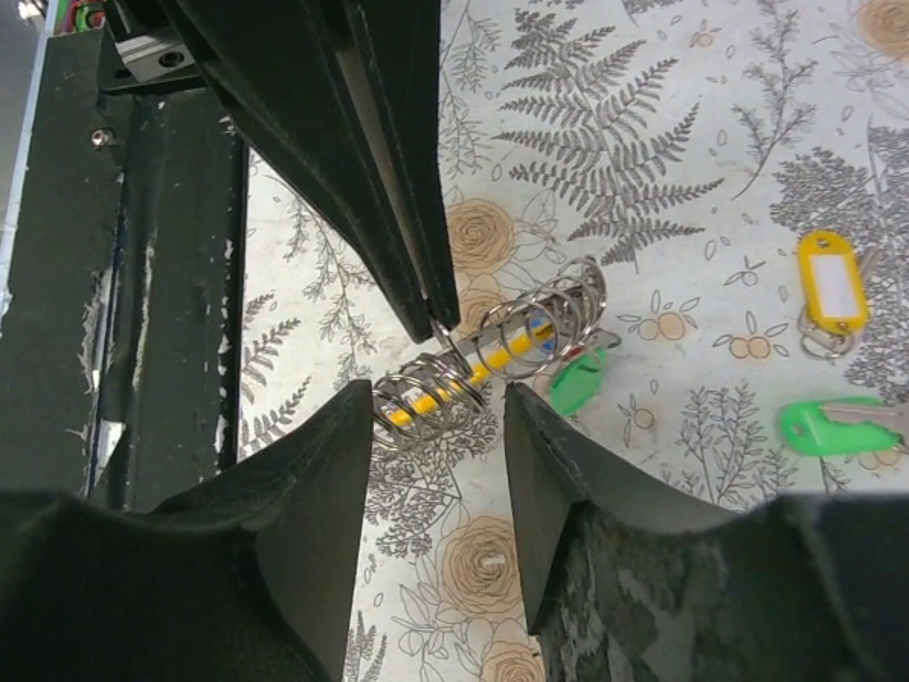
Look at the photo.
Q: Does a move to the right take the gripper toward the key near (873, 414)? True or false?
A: true
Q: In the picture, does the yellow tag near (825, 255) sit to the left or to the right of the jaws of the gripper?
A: right
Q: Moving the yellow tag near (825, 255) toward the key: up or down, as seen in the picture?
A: down
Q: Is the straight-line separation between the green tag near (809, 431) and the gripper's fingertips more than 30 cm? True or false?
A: false
